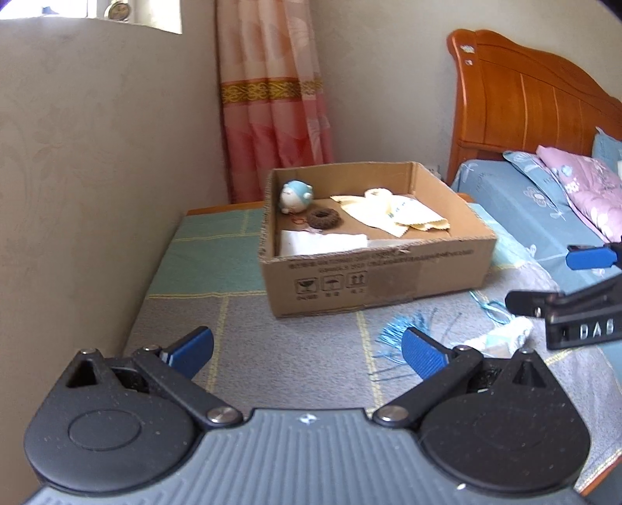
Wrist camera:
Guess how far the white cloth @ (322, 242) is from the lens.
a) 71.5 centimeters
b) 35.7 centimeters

b)

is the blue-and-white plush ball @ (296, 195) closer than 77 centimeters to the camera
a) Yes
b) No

a)

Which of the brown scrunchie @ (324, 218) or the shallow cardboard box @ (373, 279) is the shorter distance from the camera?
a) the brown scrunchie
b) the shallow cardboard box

b)

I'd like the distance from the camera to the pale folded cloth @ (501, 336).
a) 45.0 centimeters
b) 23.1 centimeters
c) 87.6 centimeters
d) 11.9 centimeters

b)

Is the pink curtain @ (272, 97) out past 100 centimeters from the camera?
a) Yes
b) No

b)

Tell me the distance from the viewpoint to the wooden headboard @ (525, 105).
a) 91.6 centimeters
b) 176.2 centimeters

a)

